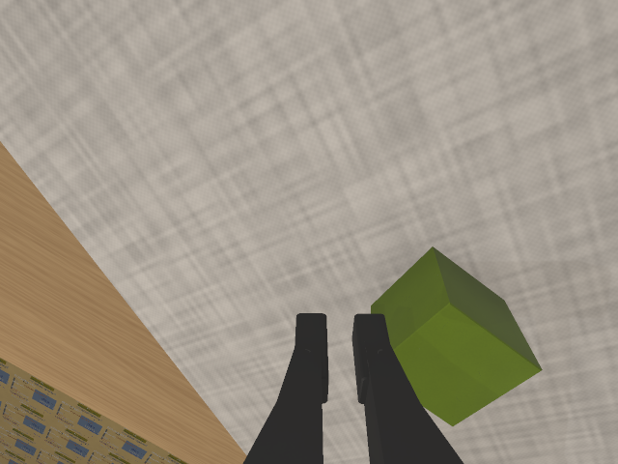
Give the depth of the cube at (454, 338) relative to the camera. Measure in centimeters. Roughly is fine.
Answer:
15 cm.
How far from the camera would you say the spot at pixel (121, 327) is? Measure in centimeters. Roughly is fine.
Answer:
26 cm.
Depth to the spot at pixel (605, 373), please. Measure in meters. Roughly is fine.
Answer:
0.21 m.
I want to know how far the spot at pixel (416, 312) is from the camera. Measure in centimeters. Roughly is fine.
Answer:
16 cm.
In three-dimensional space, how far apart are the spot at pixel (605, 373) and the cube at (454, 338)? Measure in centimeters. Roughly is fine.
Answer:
13 cm.
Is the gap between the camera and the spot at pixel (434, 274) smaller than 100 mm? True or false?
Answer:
False.
